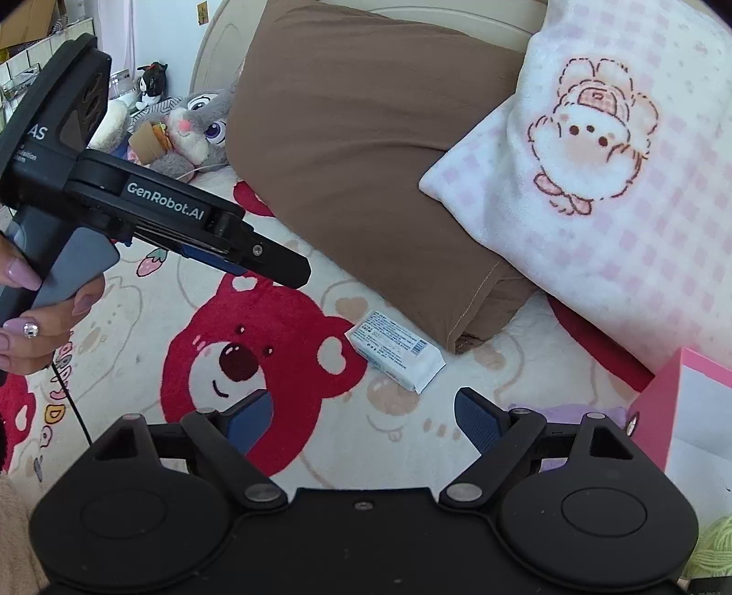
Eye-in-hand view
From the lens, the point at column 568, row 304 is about 255 mm away.
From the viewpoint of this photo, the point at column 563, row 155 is 202 mm away.
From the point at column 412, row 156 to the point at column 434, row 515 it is 333 mm.
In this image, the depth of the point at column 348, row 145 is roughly 361 mm.
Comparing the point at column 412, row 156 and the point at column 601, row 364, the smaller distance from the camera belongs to the point at column 601, row 364.
